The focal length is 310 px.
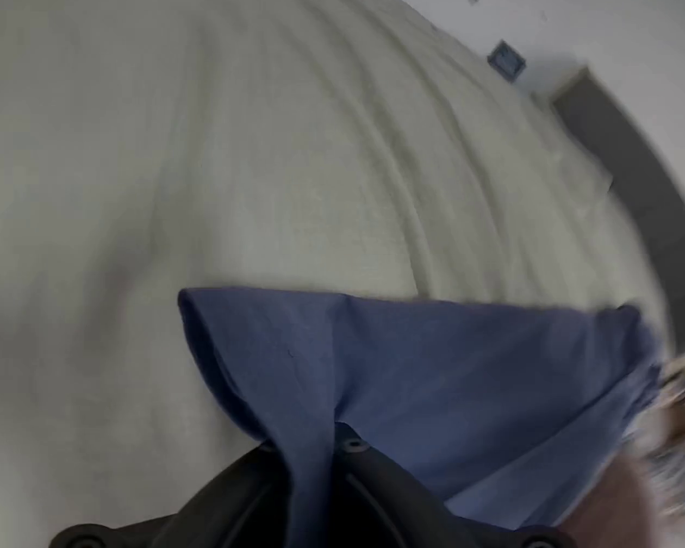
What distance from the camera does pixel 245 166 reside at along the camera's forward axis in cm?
14.8

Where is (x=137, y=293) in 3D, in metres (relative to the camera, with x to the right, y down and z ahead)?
(-0.078, 0.007, 0.102)

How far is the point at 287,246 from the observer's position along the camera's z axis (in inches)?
5.57

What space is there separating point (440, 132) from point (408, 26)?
437 mm

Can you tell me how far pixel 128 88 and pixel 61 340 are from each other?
0.146 m

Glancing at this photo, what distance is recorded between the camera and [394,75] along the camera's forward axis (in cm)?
29.3

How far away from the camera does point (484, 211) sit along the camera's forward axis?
25.0 cm

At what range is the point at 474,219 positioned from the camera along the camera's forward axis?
0.769 ft

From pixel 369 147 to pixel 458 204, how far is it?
8.3 cm

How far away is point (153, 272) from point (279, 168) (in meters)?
0.086

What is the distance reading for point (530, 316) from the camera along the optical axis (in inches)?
8.12

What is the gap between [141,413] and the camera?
3.40 inches

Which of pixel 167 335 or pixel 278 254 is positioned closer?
pixel 167 335

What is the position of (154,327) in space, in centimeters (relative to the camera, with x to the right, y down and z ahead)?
(-7.0, 2.0, 10.0)

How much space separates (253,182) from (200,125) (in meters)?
0.048

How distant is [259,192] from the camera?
14.6 cm

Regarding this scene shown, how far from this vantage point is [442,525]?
0.049 m

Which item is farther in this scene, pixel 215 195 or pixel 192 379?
pixel 215 195

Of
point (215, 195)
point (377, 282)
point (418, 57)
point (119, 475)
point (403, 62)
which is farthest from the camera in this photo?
point (418, 57)

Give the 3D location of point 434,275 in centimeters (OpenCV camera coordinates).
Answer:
(5.5, 0.1, 18.2)

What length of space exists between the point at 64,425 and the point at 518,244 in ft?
1.114

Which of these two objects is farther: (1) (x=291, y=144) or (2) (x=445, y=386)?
(1) (x=291, y=144)

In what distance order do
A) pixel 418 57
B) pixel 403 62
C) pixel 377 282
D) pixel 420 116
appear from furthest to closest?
1. pixel 418 57
2. pixel 403 62
3. pixel 420 116
4. pixel 377 282
